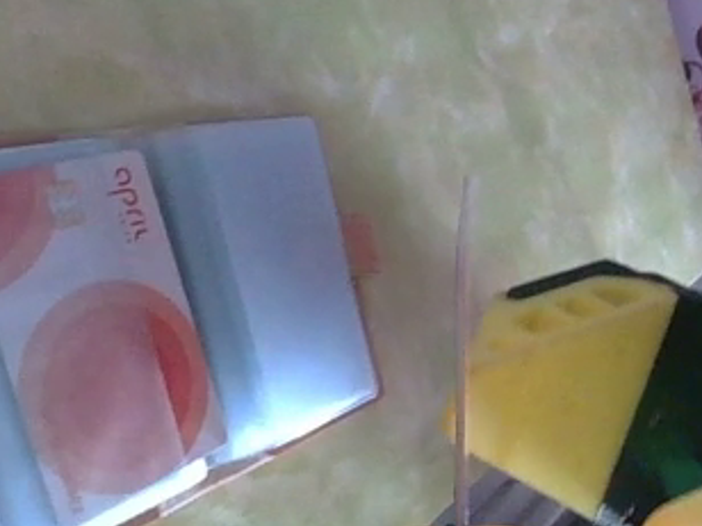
(1) Is the spot at (x=541, y=342) nearer than 7 cm to the camera or not?
Solution: no
(2) Tell me the distance between the camera and the spot at (x=479, y=112). Measure in centimetres. No need to be exact. Just the number.
Solution: 41
(3) Could you check which is nearer to the camera, the card holder near (x=276, y=267) or the spot at (x=443, y=5)?
Solution: card holder near (x=276, y=267)
(4) what depth is the spot at (x=402, y=463) at
Measure in centimetres. No need to be exact. Just the number.
Solution: 33
(5) Could you tell me how far apart the spot at (x=210, y=249) and the card holder near (x=276, y=267) really are (centimetres)? No need to be exact. Just the number.
Solution: 2
(6) Where along the depth axis is the spot at (x=210, y=249), counting from the camera (centimetres)? No need to be exact. Just the number.
Solution: 26
